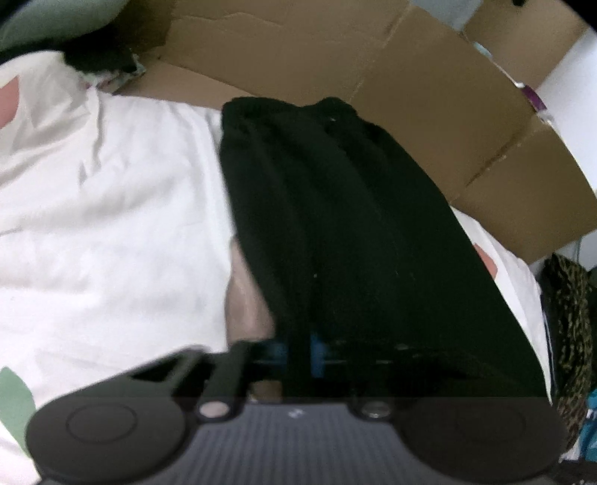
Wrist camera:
[INFO] distance camera to the point at 382,165: 9.3 inches
[INFO] Euclidean distance the point at 382,165 to the point at 119,59: 12.9 inches
[INFO] greater camera distance (the point at 483,209, the point at 285,196): The point at 483,209
[INFO] the point at 139,363 distance from viewpoint: 4.7 inches
[INFO] real distance the point at 483,209 to the point at 112,130: 18.8 inches
[INFO] 3D dist the point at 139,363 to the point at 505,200: 18.3 inches
[INFO] the point at 119,59 depth from viewpoint: 8.1 inches
[INFO] the point at 112,130 distance to camera: 7.0 inches
